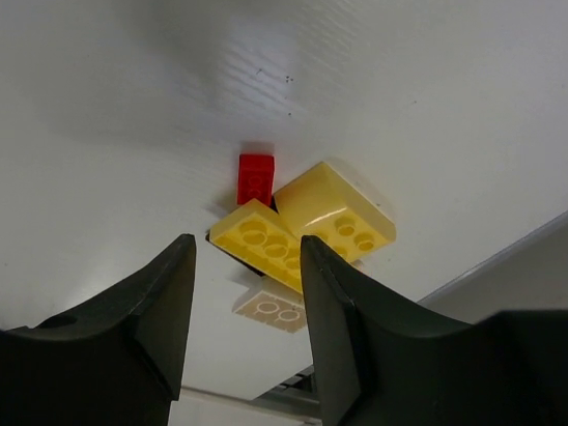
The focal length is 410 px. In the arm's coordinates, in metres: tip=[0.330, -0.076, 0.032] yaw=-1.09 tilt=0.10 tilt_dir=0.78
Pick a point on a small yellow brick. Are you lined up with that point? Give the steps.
Small yellow brick: at (252, 233)
Going straight down, the gripper lands at: (250, 161)
Gap right in the image ≈ 0.002 m
Gap up in the image ≈ -0.036 m
Image right, in the arm's axes = (cos(yaw), sin(yaw)) = (cos(-1.09), sin(-1.09)) = (0.462, -0.887)
Image up, in the arm's axes = (-sin(yaw), cos(yaw)) = (0.887, 0.462)
Move = gap right * image right + gap up * image up = 0.002 * (0.462, -0.887) + (-0.036) * (0.887, 0.462) = (-0.031, -0.018) m
Target = tip + move = (0.330, -0.076) + (-0.031, -0.018) = (0.299, -0.094) m
Distance to move = sqrt((-0.031)^2 + (-0.018)^2) = 0.036 m
Lined up (within 0.02 m)? 0.036 >= 0.02, so no
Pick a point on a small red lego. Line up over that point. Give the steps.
Small red lego: at (257, 168)
Going straight down, the gripper lands at: (250, 161)
Gap right in the image ≈ 0.004 m
Gap up in the image ≈ -0.002 m
Image right, in the arm's axes = (cos(yaw), sin(yaw)) = (cos(-1.09), sin(-1.09)) = (0.462, -0.887)
Image up, in the arm's axes = (-sin(yaw), cos(yaw)) = (0.887, 0.462)
Move = gap right * image right + gap up * image up = 0.004 * (0.462, -0.887) + (-0.002) * (0.887, 0.462) = (0.000, -0.004) m
Target = tip + move = (0.330, -0.076) + (0.000, -0.004) = (0.330, -0.080) m
Distance to move = sqrt(0.000^2 + (-0.004)^2) = 0.004 m
Lined up already (within 0.02 m)? 0.004 < 0.02, so yes
